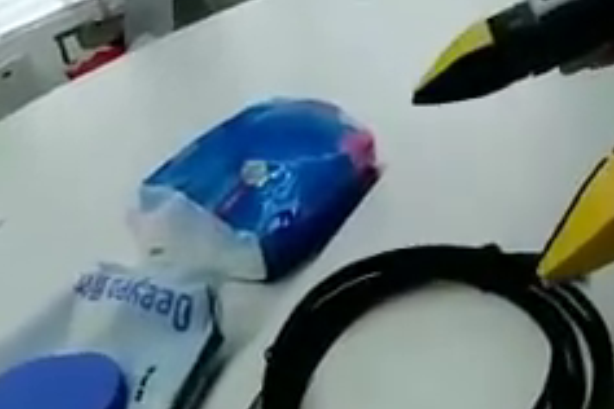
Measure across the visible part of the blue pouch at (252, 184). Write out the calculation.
Real span ≈ 8.9 cm
Opposite edges: (212, 130), (307, 256)
Span in pixels = √((307 − 212)² + (256 − 130)²) = 158 px
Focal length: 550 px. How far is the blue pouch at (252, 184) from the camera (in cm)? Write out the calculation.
Depth = focal length × real span ÷ span in pixels = 550 × 8.9 ÷ 158 = 31.0 cm
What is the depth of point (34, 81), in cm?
309.4
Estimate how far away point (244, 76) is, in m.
0.670
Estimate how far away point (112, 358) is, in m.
0.232
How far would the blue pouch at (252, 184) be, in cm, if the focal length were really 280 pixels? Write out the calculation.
Depth = focal length × real span ÷ span in pixels = 280 × 8.9 ÷ 158 = 15.8 cm
